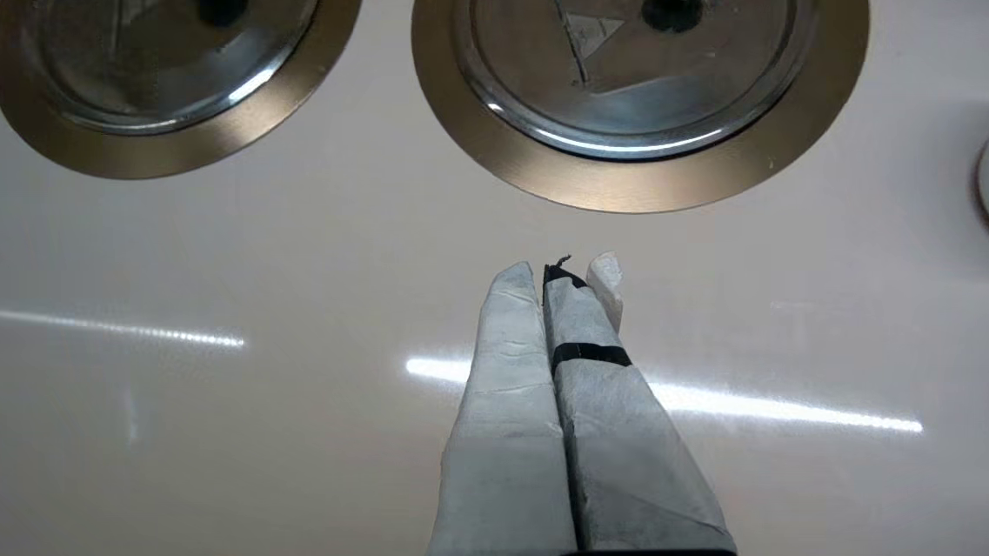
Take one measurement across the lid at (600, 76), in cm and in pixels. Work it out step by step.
Physical size ≈ 20.0 cm
Opposite edges: (465, 76), (795, 76)
Size in the image = 795 - 465 = 330 px
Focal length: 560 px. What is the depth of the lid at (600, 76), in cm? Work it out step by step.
Distance from the camera = focal length · physical size / size in the image = 560 · 20.0 / 330 = 33.9 cm
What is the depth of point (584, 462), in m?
0.078
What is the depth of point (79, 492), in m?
0.321
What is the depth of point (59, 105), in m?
0.388
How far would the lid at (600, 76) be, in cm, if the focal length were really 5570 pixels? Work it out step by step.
Distance from the camera = focal length · physical size / size in the image = 5570 · 20.0 / 330 = 337.6 cm
